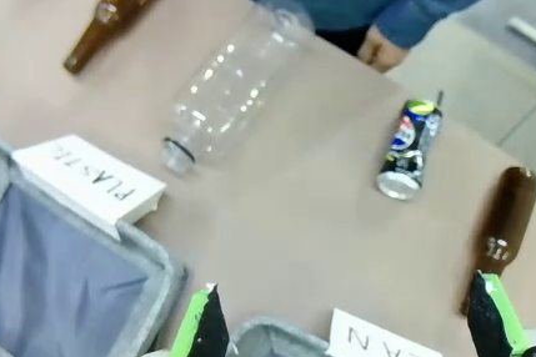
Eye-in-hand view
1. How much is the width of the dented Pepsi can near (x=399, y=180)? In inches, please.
1.7
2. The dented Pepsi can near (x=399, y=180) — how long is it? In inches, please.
4.8
